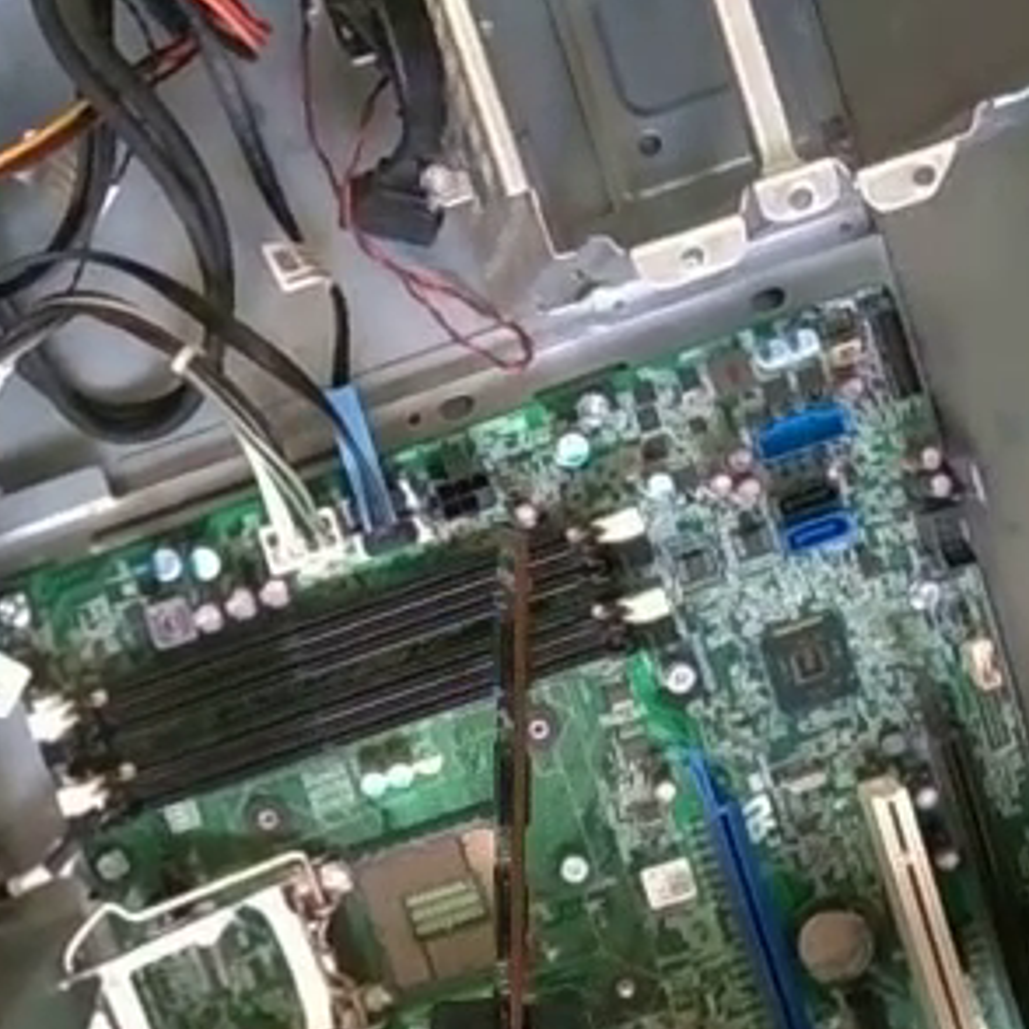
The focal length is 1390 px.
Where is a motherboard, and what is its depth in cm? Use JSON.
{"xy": [810, 922], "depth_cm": 36.3}
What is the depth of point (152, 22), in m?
0.331
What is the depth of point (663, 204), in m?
0.352
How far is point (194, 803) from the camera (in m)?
0.365
